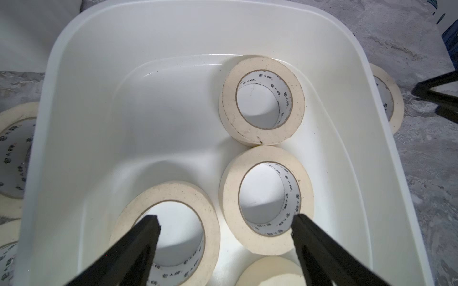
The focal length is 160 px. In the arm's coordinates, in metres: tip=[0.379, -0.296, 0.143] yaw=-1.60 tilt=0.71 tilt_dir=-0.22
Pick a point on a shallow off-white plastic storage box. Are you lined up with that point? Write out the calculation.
Shallow off-white plastic storage box: at (131, 131)
Going straight down, the gripper lands at: (211, 197)
Offset right in the picture ≈ -0.108 m
Offset up in the picture ≈ 0.080 m
Picture right, in the arm's axes = (cos(yaw), sin(yaw)) = (cos(-1.60), sin(-1.60)) = (-0.029, -1.000)
Picture up, in the arm's axes = (-sin(yaw), cos(yaw)) = (1.000, -0.029)
Move = offset right · picture right + offset up · picture up = -0.108 · (-0.029, -1.000) + 0.080 · (1.000, -0.029) = (0.083, 0.106) m
Target = tip + move = (0.379, -0.296) + (0.083, 0.106) = (0.462, -0.190) m
Length of the move = √(0.083² + 0.106²) = 0.135 m
Lined up (within 0.02 m)? 0.135 ≥ 0.02, so no
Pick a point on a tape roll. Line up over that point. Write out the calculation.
Tape roll: at (260, 70)
Going straight down, the gripper lands at: (211, 197)
Offset right in the picture ≈ 0.064 m
Offset up in the picture ≈ 0.160 m
Picture right, in the arm's axes = (cos(yaw), sin(yaw)) = (cos(-1.60), sin(-1.60)) = (-0.029, -1.000)
Picture up, in the arm's axes = (-sin(yaw), cos(yaw)) = (1.000, -0.029)
Move = offset right · picture right + offset up · picture up = 0.064 · (-0.029, -1.000) + 0.160 · (1.000, -0.029) = (0.158, -0.069) m
Target = tip + move = (0.379, -0.296) + (0.158, -0.069) = (0.537, -0.365) m
Length of the move = √(0.158² + (-0.069)²) = 0.172 m
Lined up already (within 0.02 m)? 0.172 ≥ 0.02, so no
